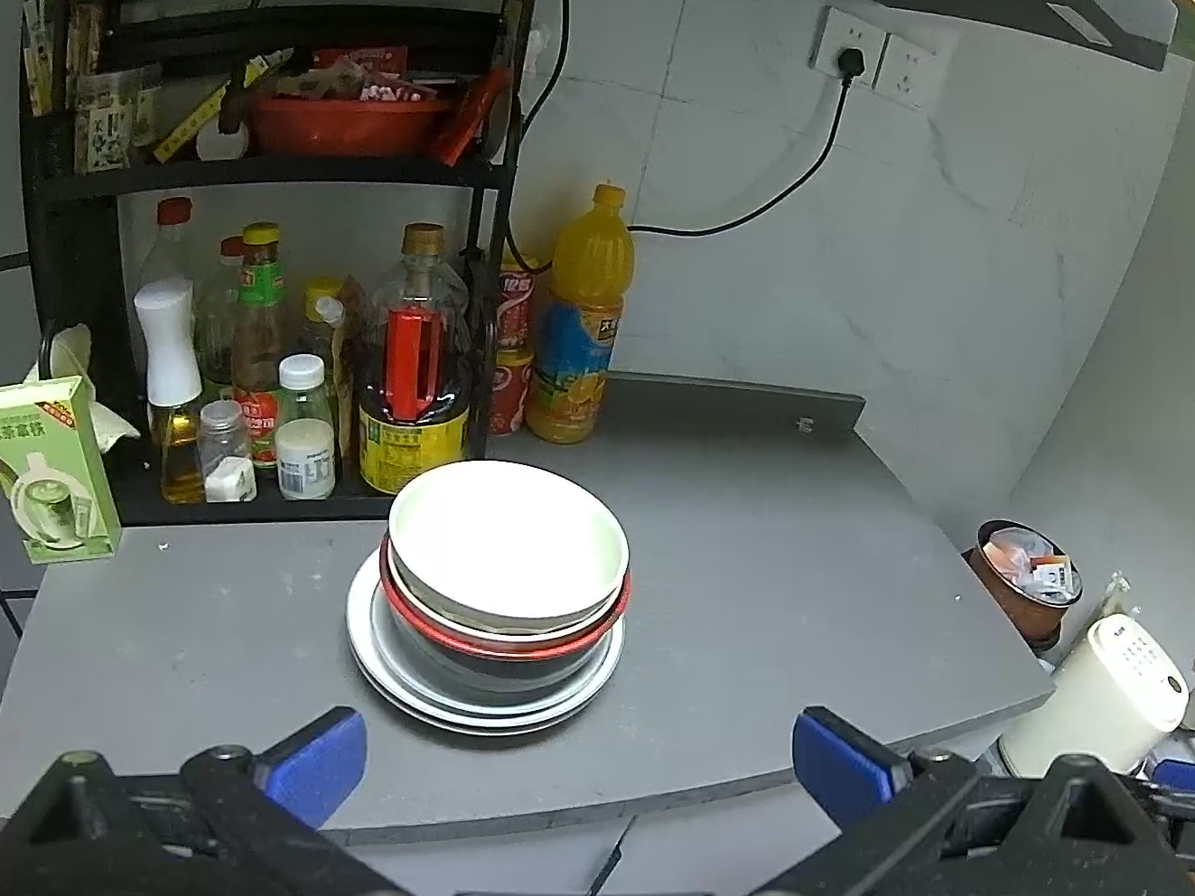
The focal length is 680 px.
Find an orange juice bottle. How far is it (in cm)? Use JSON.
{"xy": [591, 274], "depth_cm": 61.5}
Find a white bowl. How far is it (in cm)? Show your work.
Position in the image: (506, 547)
Edge pixels: (390, 542), (627, 552)
Span in pixels = sqrt((627 - 390)^2 + (552 - 542)^2) = 237 px
True span ≈ 14.9 cm
Distance from the camera = focal length * true span / span in pixels = 680 * 14.9 / 237 = 42.8 cm
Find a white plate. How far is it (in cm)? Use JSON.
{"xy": [546, 718], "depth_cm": 42.8}
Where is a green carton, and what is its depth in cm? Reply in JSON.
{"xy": [34, 424], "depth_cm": 38.0}
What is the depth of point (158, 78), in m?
0.389
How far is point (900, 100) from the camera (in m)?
0.611
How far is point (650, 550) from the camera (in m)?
0.636
